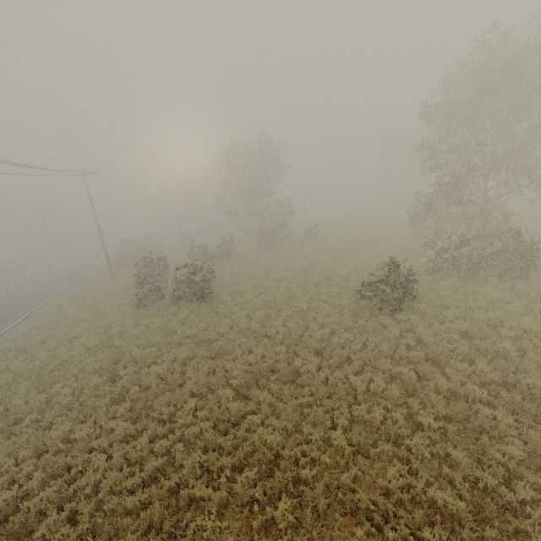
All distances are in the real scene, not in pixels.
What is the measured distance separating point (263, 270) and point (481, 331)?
1663 centimetres

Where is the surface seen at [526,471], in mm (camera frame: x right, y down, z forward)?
(5698, 4473, 6027)

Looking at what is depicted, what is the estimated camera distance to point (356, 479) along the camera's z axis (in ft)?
22.4

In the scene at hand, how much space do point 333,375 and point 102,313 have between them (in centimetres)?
1912

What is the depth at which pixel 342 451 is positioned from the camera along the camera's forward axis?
754 cm

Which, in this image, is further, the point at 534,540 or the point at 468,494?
the point at 468,494

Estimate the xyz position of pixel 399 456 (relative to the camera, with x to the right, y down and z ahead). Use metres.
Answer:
(3.37, 4.87, 7.07)

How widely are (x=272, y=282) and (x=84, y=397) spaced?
522 inches

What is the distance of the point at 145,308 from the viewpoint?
2030 centimetres

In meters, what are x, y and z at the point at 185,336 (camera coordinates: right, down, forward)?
(-4.78, 3.73, 15.21)

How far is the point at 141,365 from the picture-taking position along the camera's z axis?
518 inches

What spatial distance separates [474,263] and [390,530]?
50.9 feet

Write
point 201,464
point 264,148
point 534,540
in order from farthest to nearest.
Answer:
1. point 264,148
2. point 201,464
3. point 534,540

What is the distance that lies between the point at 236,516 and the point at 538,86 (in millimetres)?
24494

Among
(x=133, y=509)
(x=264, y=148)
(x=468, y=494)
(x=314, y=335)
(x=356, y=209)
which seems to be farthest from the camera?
(x=356, y=209)

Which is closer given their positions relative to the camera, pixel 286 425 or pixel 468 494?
pixel 468 494

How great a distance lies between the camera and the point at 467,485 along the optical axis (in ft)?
20.0

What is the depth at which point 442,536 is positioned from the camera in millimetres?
5324

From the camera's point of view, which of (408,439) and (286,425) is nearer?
(408,439)

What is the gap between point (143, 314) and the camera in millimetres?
19172

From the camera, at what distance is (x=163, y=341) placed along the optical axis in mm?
14578

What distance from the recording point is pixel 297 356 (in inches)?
480

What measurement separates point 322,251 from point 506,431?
22.3m
